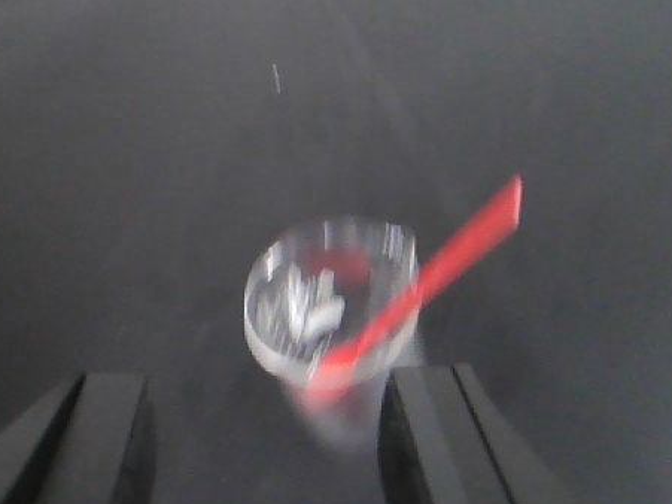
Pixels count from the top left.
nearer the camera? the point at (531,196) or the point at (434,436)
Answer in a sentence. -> Between the point at (531,196) and the point at (434,436), the one closer to the camera is the point at (434,436).
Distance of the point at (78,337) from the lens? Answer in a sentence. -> The depth of the point at (78,337) is 13.1 inches.
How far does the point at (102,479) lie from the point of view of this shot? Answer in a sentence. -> In this image, the depth of the point at (102,479) is roughly 3.4 inches.
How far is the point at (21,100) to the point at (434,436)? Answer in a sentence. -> The vector from the point at (21,100) to the point at (434,436) has a length of 16.5 inches.
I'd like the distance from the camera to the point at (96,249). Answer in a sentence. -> Along the camera's viewing axis, the point at (96,249) is 14.3 inches out.
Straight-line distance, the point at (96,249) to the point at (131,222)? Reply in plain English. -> Straight-line distance, the point at (96,249) to the point at (131,222): 0.9 inches.
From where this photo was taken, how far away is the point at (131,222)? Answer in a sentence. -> The point at (131,222) appears at a camera distance of 14.5 inches.
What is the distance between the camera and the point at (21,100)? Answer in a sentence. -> The estimated depth of the point at (21,100) from the camera is 17.4 inches.
